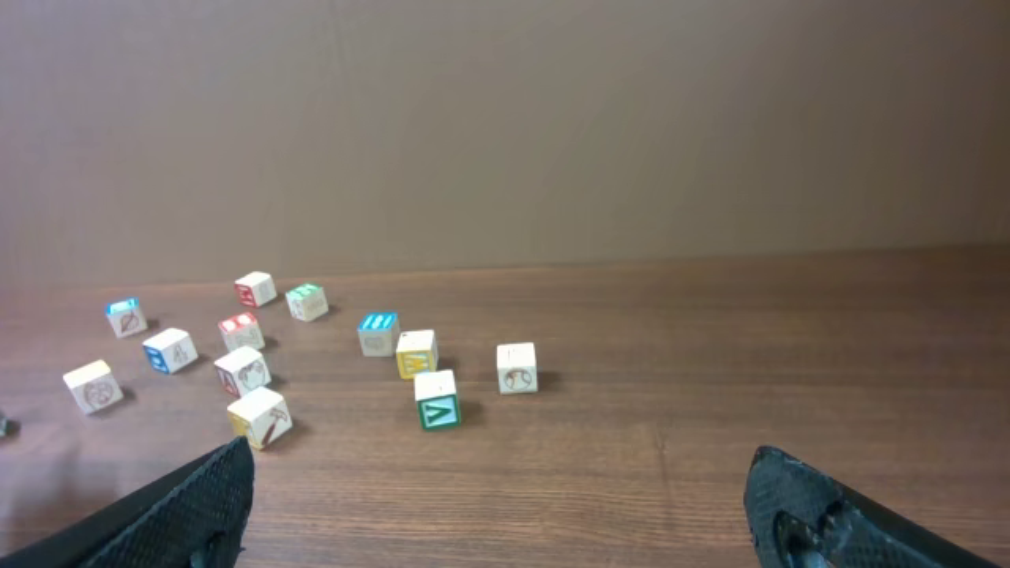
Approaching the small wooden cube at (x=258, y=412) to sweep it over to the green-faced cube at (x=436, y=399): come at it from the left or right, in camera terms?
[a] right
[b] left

b

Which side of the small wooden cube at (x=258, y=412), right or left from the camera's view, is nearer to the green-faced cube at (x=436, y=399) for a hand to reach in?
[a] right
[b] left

a

